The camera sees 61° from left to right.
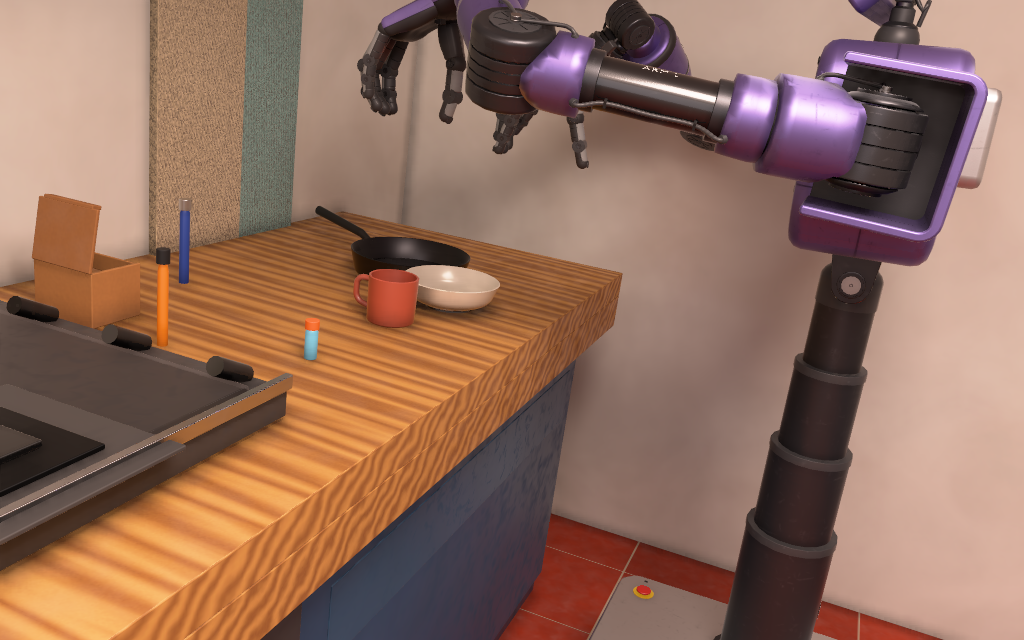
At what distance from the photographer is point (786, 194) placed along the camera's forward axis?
232.6cm

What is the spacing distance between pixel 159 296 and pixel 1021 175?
6.451ft

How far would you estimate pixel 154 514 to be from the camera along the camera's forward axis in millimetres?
897

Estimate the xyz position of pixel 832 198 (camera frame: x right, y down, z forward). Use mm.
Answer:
(467, -177, 1268)

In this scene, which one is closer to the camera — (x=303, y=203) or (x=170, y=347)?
(x=170, y=347)

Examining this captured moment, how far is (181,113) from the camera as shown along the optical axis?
69.19 inches

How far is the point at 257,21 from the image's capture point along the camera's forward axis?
1904 millimetres

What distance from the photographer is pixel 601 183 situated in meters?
2.509

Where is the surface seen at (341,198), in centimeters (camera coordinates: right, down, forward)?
(-47.5, -33.8, 242.4)

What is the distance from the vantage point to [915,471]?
7.771 feet

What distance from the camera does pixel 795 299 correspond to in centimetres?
238.1

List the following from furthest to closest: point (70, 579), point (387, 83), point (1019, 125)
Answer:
point (1019, 125)
point (387, 83)
point (70, 579)

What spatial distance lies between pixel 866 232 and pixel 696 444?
137.8cm

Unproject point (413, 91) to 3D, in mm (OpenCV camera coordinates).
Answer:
(-301, -699, 2662)

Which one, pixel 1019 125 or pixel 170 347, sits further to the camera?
pixel 1019 125

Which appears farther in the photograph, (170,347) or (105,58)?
(105,58)

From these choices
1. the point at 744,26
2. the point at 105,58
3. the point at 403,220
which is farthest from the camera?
the point at 403,220

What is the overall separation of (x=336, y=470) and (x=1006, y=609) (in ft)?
6.992

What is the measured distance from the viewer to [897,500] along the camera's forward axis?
2405 millimetres

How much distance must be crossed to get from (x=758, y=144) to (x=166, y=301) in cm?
88.3

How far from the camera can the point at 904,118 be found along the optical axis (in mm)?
1102

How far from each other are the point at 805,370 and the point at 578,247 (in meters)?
1.102

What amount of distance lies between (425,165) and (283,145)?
2.221ft
